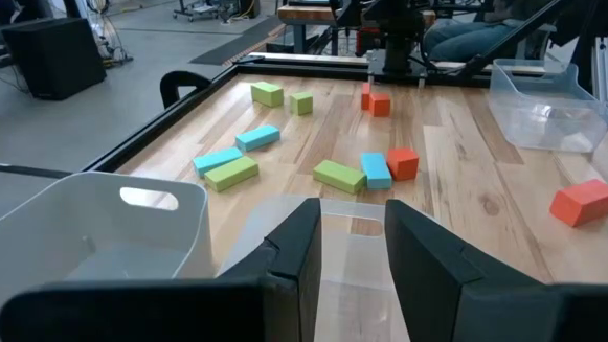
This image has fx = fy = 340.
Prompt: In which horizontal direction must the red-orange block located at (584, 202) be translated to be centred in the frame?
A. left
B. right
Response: A. left

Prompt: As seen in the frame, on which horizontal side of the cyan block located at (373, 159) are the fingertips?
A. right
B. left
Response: B. left

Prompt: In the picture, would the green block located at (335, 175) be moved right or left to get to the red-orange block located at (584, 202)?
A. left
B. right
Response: B. right

